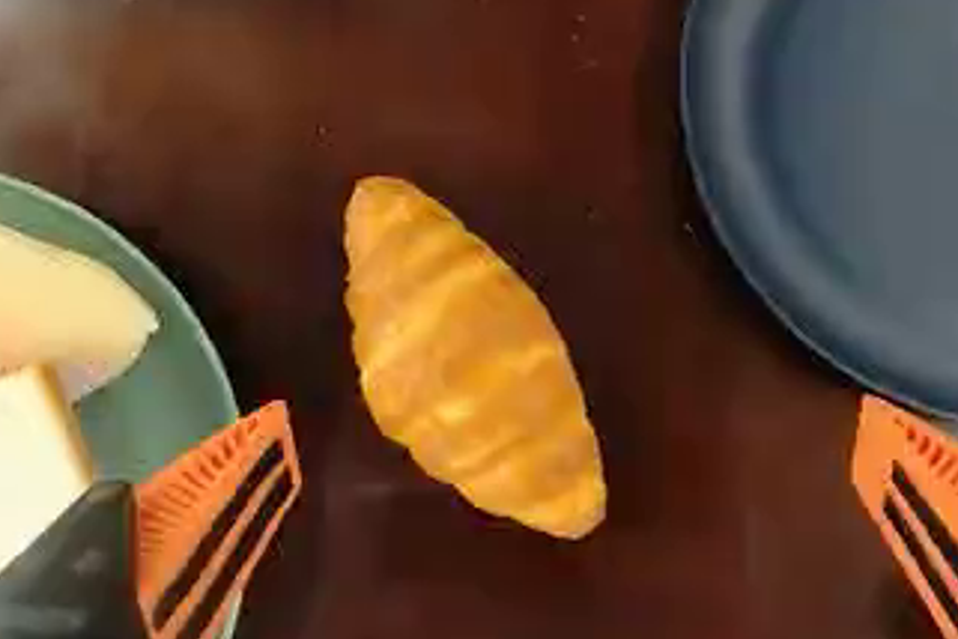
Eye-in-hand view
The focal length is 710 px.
(1) How wide is the croissant @ (470, 380) from the gripper's point of view?
[A] 6.5 centimetres [B] 10.6 centimetres [C] 17.2 centimetres [D] 27.9 centimetres
Solution: A
(2) Please, the length of the croissant @ (470, 380)?
[A] 22.4 centimetres [B] 40.5 centimetres [C] 12.4 centimetres
Solution: C
(3) What's the depth of the croissant @ (470, 380) in this frame?
[A] 58.8 centimetres [B] 36.4 centimetres [C] 94.9 centimetres [D] 22.5 centimetres
Solution: D
